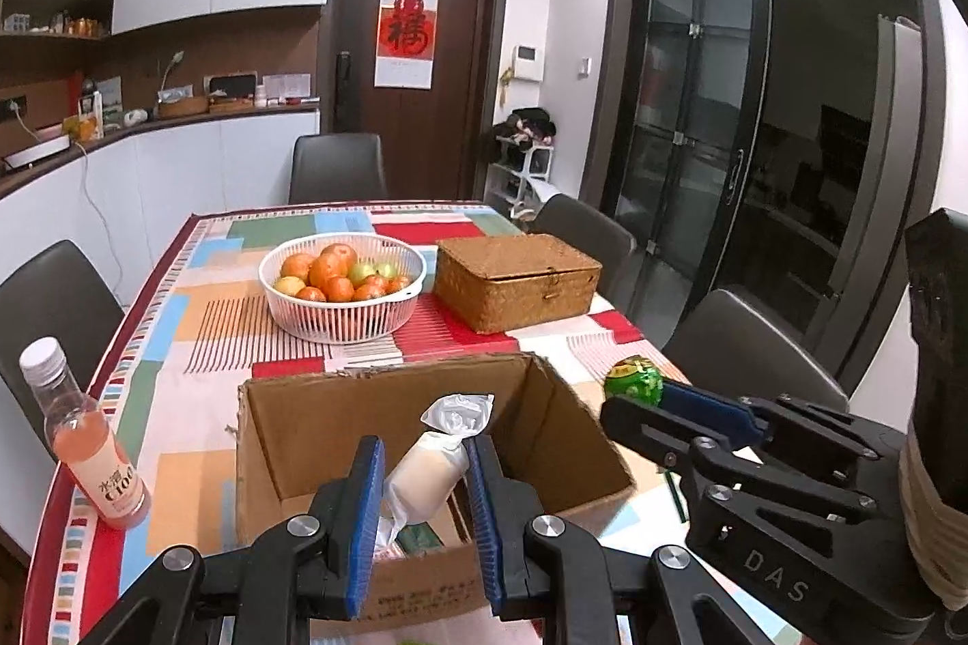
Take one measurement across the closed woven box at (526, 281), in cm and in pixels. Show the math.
Physical size ≈ 29.0 cm
Opposite edges: (432, 289), (600, 276)
Size in pixels = √((600 - 432)² + (289 - 276)²) = 169 px
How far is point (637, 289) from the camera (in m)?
1.78
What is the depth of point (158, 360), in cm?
50.5
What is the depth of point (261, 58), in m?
1.62
